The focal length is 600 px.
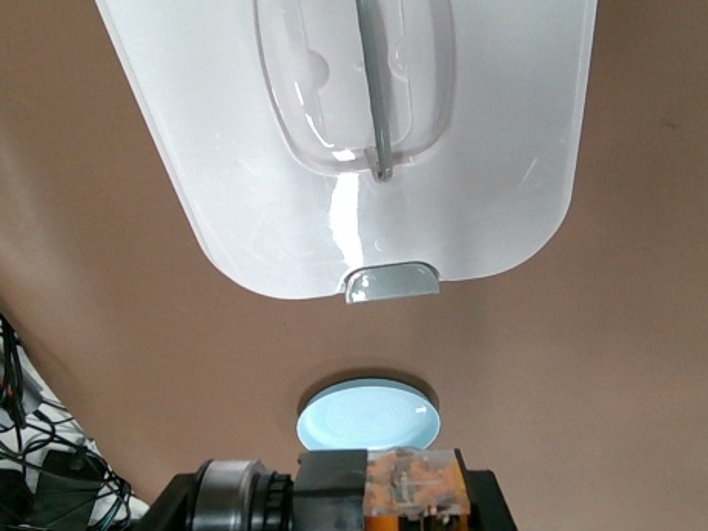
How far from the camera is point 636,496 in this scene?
95.9cm

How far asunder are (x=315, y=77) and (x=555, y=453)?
73.9cm

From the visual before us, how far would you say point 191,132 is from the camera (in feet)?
1.078

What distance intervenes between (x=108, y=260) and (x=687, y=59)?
1.791 ft

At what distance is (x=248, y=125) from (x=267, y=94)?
0.021m

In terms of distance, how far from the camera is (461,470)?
0.149 metres

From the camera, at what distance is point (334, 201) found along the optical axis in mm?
357

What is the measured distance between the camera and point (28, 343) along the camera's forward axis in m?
0.673

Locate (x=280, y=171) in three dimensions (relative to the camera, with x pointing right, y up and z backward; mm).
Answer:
(-42, 54, -345)

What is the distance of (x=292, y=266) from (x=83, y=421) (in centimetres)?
53.6

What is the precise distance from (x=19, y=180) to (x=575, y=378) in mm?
645

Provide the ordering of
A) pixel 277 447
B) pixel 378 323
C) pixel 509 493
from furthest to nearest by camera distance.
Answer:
pixel 509 493
pixel 277 447
pixel 378 323

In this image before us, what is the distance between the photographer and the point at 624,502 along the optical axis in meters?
0.976

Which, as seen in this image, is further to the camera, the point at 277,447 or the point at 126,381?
the point at 277,447

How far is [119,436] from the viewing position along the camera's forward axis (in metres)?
0.802

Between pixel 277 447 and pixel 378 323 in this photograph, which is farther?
pixel 277 447

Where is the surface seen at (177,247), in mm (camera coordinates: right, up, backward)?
(-172, 17, -584)

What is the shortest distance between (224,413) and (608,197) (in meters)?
0.530

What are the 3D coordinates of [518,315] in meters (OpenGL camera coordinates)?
(0.183, -0.056, -0.656)

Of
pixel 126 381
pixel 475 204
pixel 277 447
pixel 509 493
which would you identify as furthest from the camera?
pixel 509 493

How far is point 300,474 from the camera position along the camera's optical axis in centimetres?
14.6

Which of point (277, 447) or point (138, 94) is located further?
point (277, 447)

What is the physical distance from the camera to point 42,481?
2.795 ft
